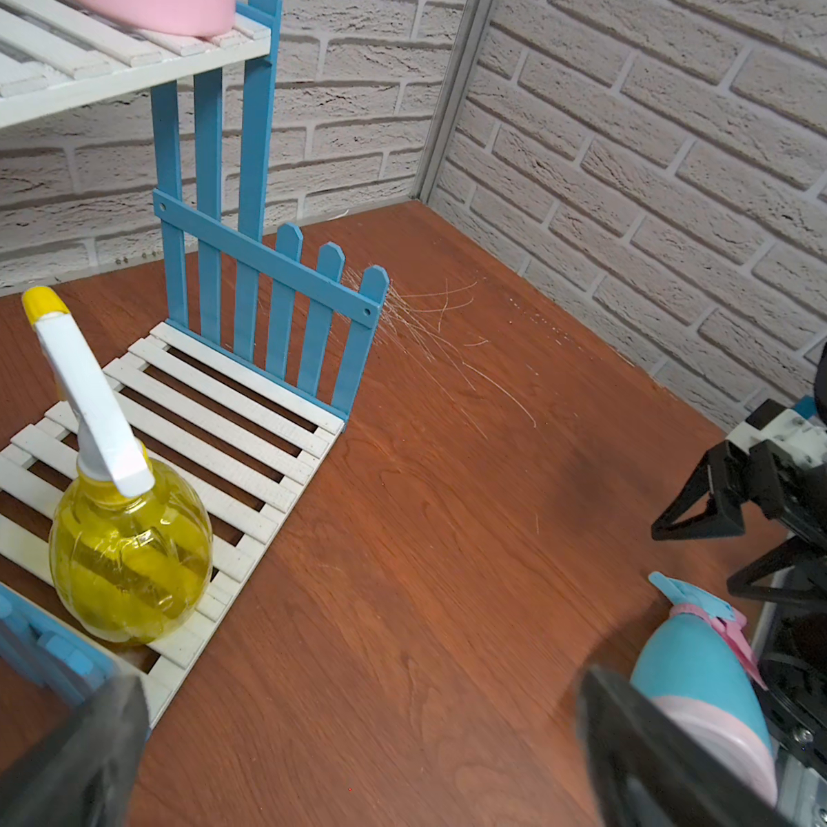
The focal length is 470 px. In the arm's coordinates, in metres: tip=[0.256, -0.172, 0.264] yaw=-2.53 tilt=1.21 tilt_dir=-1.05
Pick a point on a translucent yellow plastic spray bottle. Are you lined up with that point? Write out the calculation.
Translucent yellow plastic spray bottle: pixel (130, 532)
Where the gripper would land, going straight down: (275, 810)
Offset right in the picture ≈ -0.093 m
Offset up in the picture ≈ 0.093 m
Picture right, in the arm's axes = (cos(yaw), sin(yaw)) = (cos(-2.53), sin(-2.53)) = (-0.819, -0.574)
Picture up, in the arm's axes = (-sin(yaw), cos(yaw)) = (0.574, -0.819)
Move = offset right * picture right + offset up * picture up = -0.093 * (-0.819, -0.574) + 0.093 * (0.574, -0.819) = (0.130, -0.023) m
Target = tip + move = (0.256, -0.172) + (0.130, -0.023) = (0.386, -0.195) m
Distance to move = sqrt(0.130^2 + (-0.023)^2) = 0.132 m
Lined up (within 0.02 m)? 0.132 >= 0.02, so no
